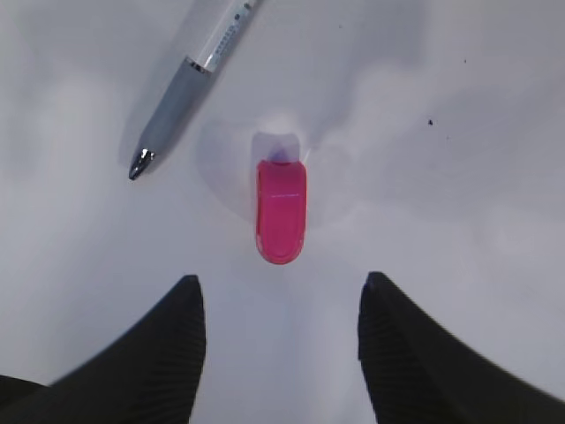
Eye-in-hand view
estimated depth of the pink sharpener at column 280, row 209 ... 166 mm
the pen at column 177, row 106 depth estimate ... 174 mm
depth at the spot at pixel column 177, row 392 ... 91 mm
